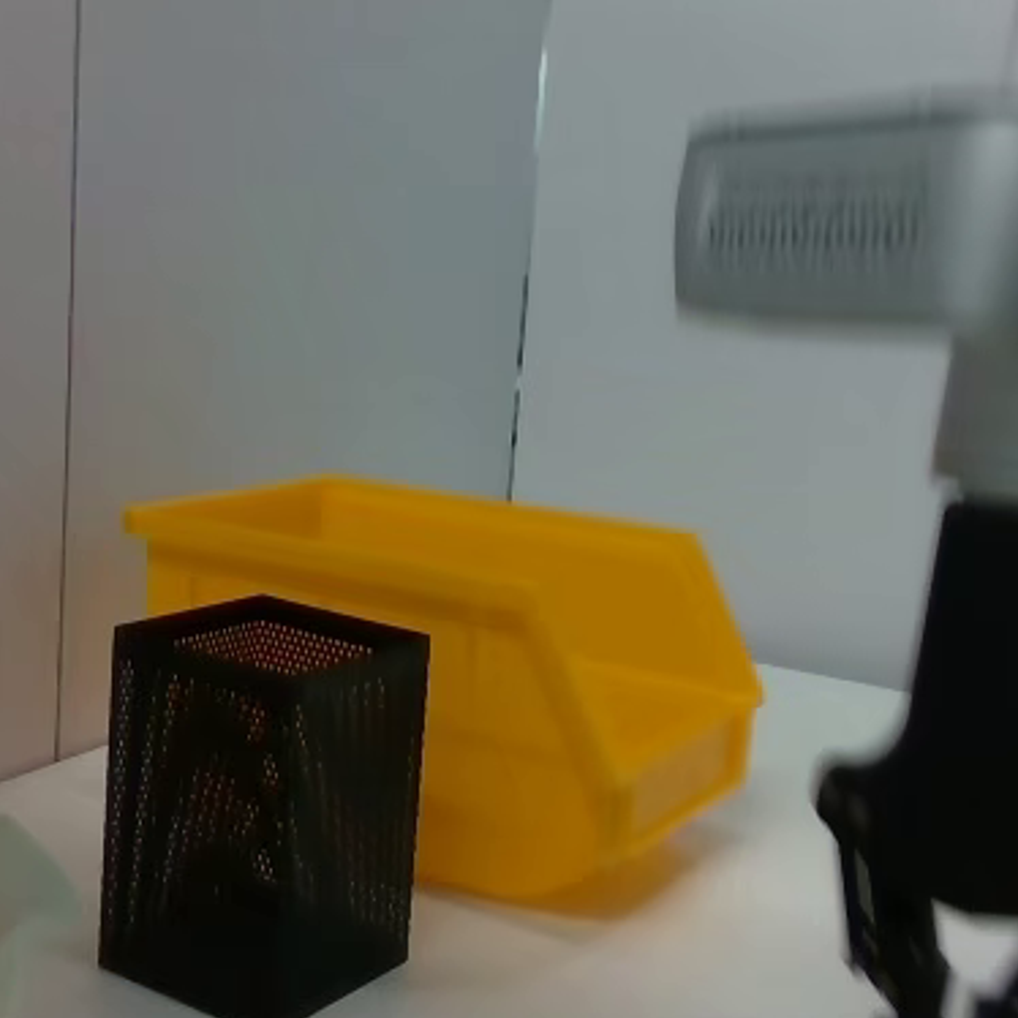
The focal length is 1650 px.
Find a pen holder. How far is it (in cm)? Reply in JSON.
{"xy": [259, 804], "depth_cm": 47.7}
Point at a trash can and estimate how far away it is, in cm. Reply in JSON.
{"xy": [464, 684], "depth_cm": 57.6}
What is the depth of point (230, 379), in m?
0.774
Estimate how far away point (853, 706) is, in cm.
87.6
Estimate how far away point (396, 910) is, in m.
0.528
